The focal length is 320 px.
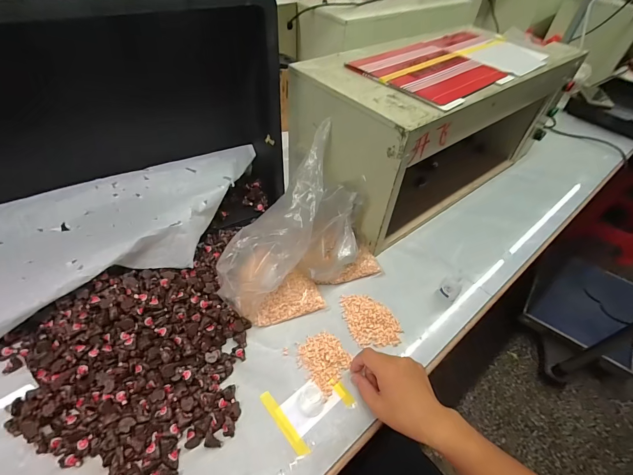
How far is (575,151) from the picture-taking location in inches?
36.25

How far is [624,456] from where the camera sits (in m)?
1.047

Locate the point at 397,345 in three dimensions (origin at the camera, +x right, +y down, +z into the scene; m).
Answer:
(0.132, 0.177, 0.529)

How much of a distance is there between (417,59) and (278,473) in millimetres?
724

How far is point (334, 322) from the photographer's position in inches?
21.67

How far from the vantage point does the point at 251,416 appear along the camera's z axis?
0.448 meters

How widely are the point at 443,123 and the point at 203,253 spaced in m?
0.479

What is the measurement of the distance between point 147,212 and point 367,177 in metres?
0.386

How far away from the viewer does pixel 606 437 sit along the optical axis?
3.570 ft

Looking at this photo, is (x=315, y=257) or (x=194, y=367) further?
(x=315, y=257)

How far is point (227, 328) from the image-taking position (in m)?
0.517

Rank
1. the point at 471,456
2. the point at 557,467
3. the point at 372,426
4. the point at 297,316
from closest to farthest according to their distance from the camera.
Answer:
the point at 471,456 < the point at 372,426 < the point at 297,316 < the point at 557,467

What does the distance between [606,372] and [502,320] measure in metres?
0.349

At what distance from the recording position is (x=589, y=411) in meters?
1.142

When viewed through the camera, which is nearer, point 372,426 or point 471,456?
point 471,456

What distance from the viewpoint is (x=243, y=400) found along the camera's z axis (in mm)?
460

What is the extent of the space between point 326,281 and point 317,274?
0.076 ft

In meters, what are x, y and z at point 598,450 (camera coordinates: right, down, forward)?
(0.917, 0.693, 1.056)

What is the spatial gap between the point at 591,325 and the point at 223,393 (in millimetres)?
1318

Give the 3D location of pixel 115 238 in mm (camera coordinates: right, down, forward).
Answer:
(-327, 2, 528)

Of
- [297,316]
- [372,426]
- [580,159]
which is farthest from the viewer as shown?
[580,159]

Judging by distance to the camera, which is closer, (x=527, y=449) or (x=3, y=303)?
(x=3, y=303)

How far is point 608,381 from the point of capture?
116.4 centimetres
